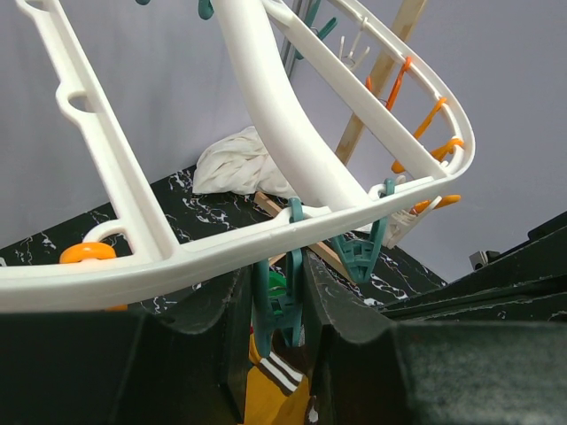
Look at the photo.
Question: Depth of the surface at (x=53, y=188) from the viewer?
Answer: It's 52.8 cm away.

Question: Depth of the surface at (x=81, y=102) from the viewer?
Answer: It's 12.5 cm away.

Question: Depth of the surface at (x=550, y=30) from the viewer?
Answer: It's 49.9 cm away.

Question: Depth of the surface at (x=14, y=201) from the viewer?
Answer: It's 49.2 cm away.

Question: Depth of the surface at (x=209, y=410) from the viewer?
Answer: It's 6.1 cm away.

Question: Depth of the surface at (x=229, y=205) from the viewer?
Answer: It's 71.1 cm away.

